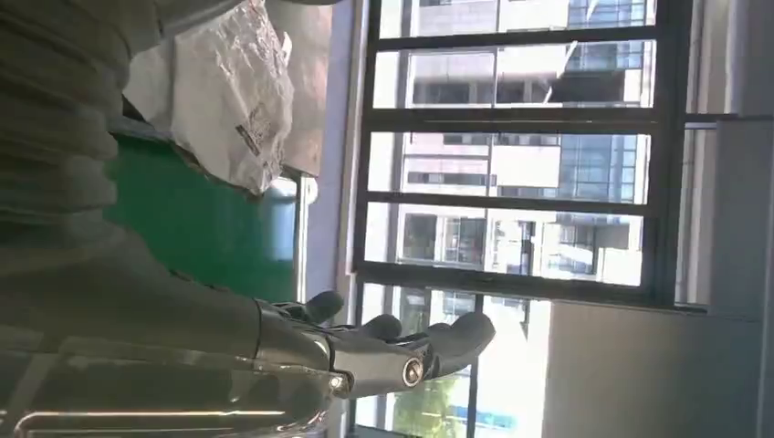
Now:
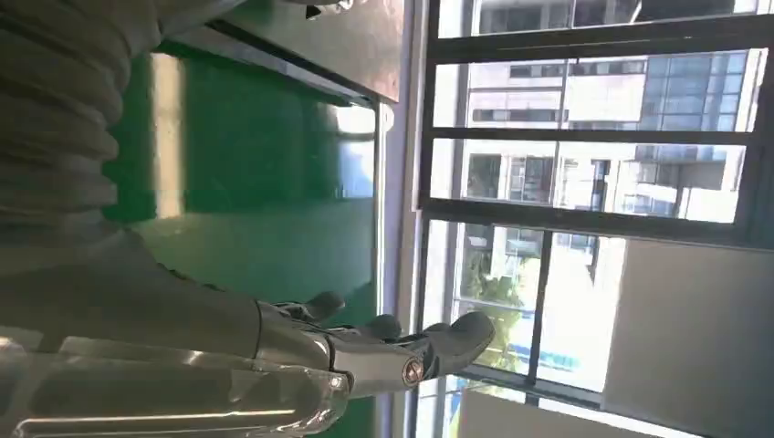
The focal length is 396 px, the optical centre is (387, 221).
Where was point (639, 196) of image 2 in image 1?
[562, 256]
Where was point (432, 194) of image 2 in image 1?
[366, 257]
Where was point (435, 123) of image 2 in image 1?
[370, 187]
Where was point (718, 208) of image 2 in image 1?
[629, 268]
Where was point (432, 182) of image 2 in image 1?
[366, 245]
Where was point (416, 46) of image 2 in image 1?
[352, 115]
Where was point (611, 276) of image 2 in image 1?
[542, 332]
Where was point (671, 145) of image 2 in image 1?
[583, 213]
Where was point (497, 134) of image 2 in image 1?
[429, 199]
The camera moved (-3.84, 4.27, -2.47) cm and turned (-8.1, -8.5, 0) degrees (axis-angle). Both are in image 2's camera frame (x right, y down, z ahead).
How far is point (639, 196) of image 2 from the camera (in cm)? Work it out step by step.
Match in image 1: (562, 256)
Lens distortion: small
Corrected for the turn = (562, 256) rotated by (8.1, 8.5, 0) degrees = (637, 200)
Disparity in y = 200 - 196 = 4 px, too small to triangulate
Depth by eye ≈ 242.9 cm
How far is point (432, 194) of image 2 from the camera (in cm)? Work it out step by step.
Match in image 1: (366, 257)
Lens distortion: small
Corrected for the turn = (366, 257) rotated by (8.1, 8.5, 0) degrees = (425, 201)
Disparity in x = 425 - 432 = -7 px, too small to triangulate
Depth by eye ≈ 296.2 cm
